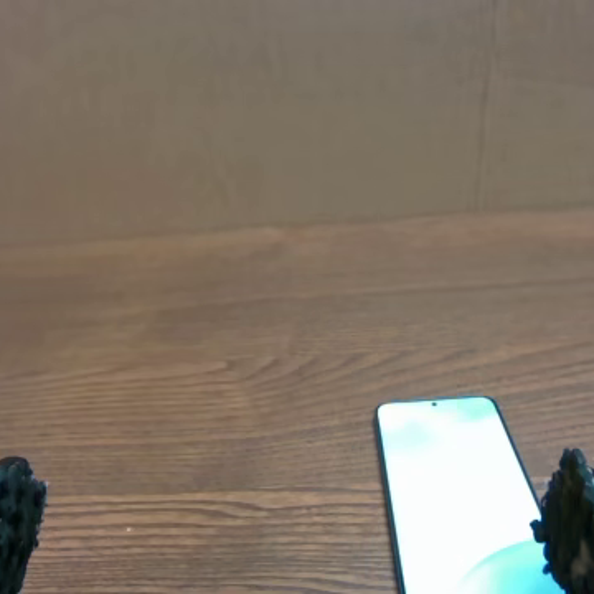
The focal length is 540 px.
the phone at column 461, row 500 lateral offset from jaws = 3 inches to the right
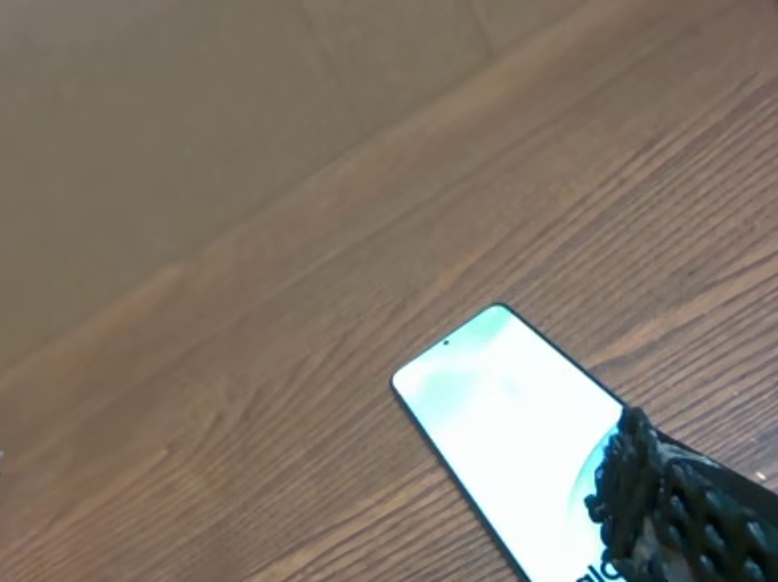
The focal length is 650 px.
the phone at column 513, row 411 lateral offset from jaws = 4 inches to the right
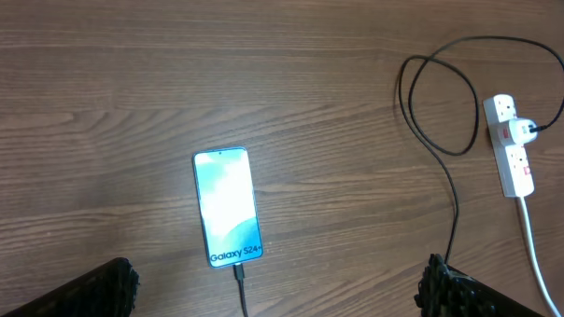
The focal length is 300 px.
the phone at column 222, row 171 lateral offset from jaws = 3 inches to the left
